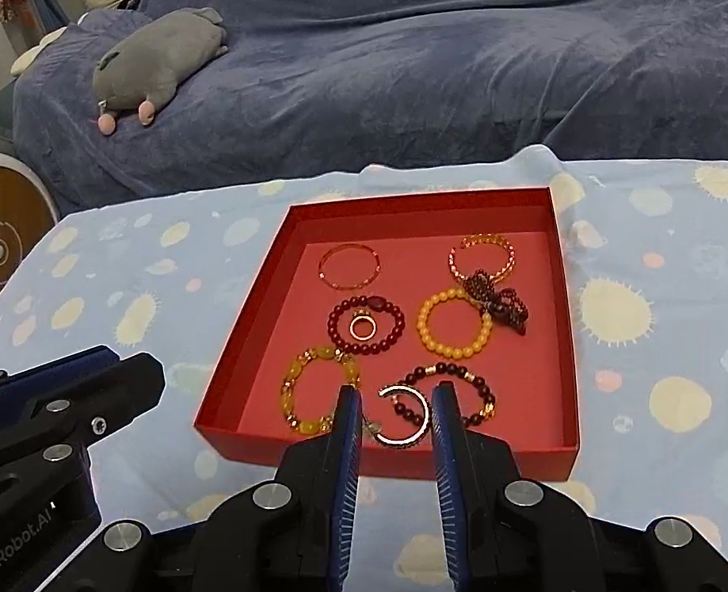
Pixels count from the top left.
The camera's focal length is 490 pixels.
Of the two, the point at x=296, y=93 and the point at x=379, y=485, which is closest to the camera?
The point at x=379, y=485 sits closer.
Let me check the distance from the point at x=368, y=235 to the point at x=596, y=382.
It's about 25.1 centimetres.
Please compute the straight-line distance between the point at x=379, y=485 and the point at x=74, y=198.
Approximately 127.6 centimetres.
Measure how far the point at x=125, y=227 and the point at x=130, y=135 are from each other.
About 59.4 centimetres apart.
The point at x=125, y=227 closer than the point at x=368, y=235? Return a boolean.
False
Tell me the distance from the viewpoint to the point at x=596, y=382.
30.9 centimetres, roughly.
